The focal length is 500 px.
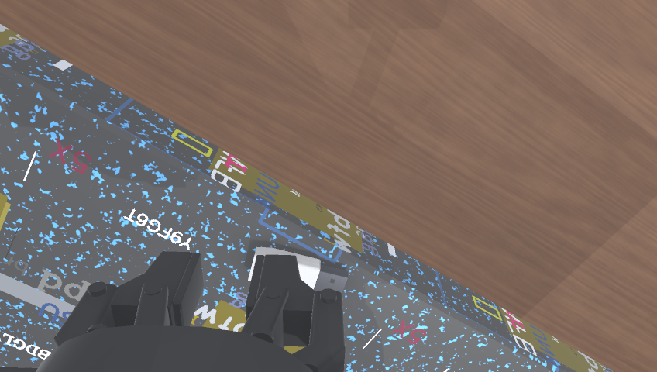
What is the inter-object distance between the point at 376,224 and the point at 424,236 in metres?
0.101

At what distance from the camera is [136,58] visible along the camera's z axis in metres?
0.840

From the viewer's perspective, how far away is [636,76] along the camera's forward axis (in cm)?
84.0

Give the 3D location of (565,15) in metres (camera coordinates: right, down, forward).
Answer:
(0.377, -0.270, 0.797)

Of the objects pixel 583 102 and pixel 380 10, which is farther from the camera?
pixel 583 102

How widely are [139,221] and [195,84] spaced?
0.707 m

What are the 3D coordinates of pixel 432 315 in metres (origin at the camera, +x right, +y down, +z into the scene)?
(0.045, 0.056, 0.215)

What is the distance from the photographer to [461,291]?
23.5 centimetres

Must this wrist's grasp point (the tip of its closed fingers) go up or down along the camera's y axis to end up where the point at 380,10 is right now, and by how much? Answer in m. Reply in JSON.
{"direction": "up", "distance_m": 0.306}

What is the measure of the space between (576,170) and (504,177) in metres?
0.129

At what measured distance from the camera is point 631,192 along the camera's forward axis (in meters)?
0.943

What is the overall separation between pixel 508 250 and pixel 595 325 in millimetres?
297

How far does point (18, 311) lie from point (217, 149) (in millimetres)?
113

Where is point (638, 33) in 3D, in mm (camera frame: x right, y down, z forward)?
(498, -245, 808)

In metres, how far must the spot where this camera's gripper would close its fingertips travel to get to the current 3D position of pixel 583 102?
0.863

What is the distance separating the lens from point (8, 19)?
2.670ft

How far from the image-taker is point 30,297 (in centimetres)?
21.4

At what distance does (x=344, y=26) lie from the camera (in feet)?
2.659

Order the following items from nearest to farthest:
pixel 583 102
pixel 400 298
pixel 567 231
pixel 400 298
pixel 583 102
pixel 567 231

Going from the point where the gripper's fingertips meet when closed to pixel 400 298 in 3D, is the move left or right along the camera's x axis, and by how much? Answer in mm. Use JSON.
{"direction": "right", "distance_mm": 62}

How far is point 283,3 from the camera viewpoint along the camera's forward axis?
2.609 feet

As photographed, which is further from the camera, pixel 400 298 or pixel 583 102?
pixel 583 102

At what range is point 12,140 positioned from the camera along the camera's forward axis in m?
0.180

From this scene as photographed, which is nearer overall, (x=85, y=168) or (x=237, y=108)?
(x=85, y=168)

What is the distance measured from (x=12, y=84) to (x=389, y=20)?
2.314 ft

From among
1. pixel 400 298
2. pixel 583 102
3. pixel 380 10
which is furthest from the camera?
pixel 583 102

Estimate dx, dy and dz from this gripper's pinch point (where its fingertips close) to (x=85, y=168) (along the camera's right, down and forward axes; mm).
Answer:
(-58, -33, 25)
